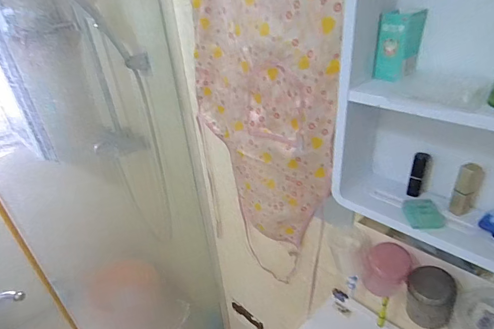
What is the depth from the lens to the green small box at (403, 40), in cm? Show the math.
Opposite edges: (404, 8), (395, 81)
Actual size parallel to the image plane ~ 10.0 cm
Size in the image = sqrt((404 - 395)**2 + (81 - 8)**2) = 74 px
Focal length ~ 330 px
Depth = focal length * actual size / size in the image = 330 * 10.0 / 74 = 44.6 cm
